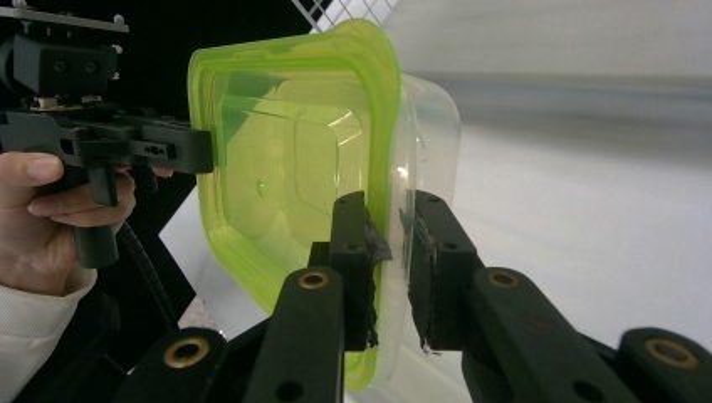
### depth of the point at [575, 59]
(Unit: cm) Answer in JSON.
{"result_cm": 24.4}

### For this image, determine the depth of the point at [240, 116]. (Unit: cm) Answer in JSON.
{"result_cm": 18.1}

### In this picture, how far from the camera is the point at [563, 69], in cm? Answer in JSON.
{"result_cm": 24.6}

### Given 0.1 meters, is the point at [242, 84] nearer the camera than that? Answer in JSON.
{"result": false}

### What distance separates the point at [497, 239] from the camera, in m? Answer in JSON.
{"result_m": 0.228}

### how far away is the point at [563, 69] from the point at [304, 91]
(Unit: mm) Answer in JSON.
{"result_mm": 194}

